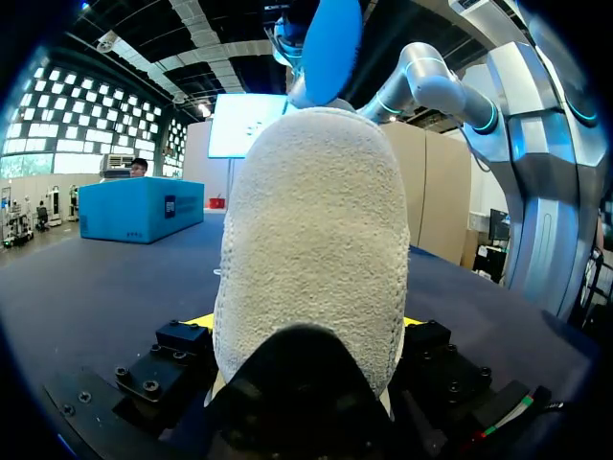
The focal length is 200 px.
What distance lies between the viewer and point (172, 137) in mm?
4837

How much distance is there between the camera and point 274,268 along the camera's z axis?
5.8cm

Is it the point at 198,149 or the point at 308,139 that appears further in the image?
the point at 198,149

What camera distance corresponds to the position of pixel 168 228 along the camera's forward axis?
1.371ft

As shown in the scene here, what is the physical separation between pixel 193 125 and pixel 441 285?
9.216 feet

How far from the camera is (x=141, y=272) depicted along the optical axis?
0.684 feet

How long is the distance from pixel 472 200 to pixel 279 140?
131.09 inches

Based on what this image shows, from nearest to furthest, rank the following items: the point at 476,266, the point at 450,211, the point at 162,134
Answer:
the point at 476,266
the point at 450,211
the point at 162,134

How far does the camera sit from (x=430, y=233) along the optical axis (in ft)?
7.445

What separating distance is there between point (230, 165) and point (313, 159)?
1975mm

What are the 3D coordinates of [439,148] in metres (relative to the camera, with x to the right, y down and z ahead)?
(1.745, -1.126, 2.032)

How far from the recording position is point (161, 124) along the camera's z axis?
14.642 ft

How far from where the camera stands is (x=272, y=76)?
3.952 metres

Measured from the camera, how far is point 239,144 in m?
1.581

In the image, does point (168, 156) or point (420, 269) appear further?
point (168, 156)

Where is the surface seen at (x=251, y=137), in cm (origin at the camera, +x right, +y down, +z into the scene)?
(-46.8, -85.3, 159.1)

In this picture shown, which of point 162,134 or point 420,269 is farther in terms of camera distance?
point 162,134

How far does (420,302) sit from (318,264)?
0.667 ft

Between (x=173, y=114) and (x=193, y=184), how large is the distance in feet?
22.034

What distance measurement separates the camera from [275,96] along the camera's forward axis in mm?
1524

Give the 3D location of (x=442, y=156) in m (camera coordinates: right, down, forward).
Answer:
(1.807, -1.021, 2.056)

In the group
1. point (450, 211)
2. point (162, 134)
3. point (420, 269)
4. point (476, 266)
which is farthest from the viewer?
point (162, 134)

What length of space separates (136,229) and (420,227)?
8.705 ft
